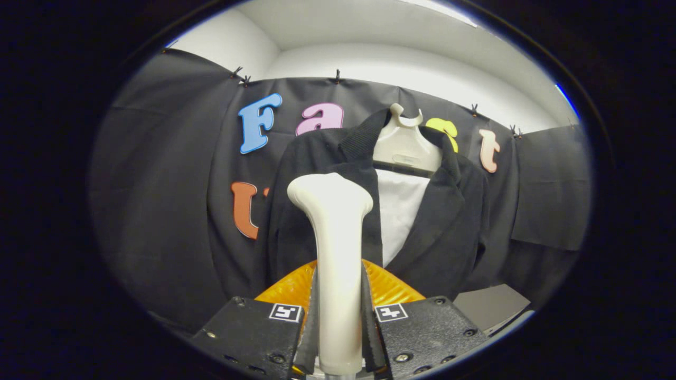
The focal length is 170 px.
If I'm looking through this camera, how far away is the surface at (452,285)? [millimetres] Depth: 210 millimetres.
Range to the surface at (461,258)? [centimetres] 22 centimetres or so.
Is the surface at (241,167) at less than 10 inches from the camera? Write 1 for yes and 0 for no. 0
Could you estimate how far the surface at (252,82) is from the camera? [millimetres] Depth: 656 millimetres.
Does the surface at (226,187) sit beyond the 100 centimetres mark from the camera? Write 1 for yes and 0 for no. 0
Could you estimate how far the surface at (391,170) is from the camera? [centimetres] It's roughly 25 centimetres from the lens.
